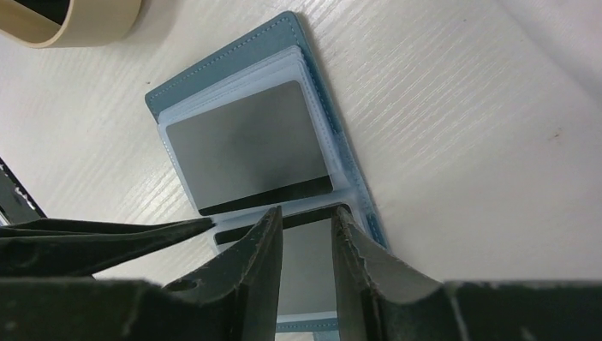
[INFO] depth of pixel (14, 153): 29.7 centimeters
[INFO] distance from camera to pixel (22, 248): 11.4 centimeters
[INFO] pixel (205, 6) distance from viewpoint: 18.5 centimeters
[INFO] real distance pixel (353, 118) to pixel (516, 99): 6.6 centimeters
